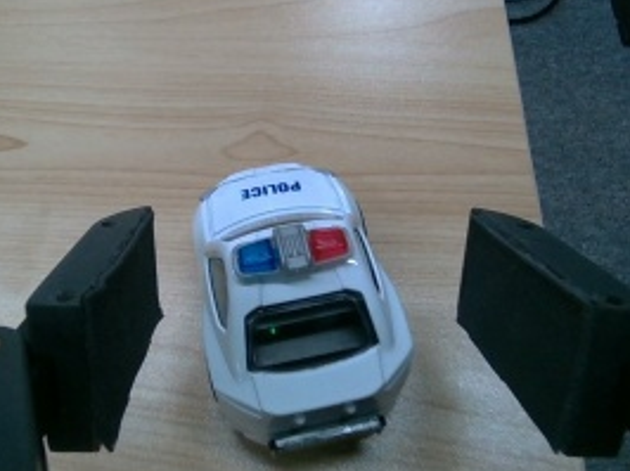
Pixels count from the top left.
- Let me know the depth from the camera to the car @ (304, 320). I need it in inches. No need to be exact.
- 4 inches
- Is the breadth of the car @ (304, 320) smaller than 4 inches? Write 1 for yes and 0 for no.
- 1
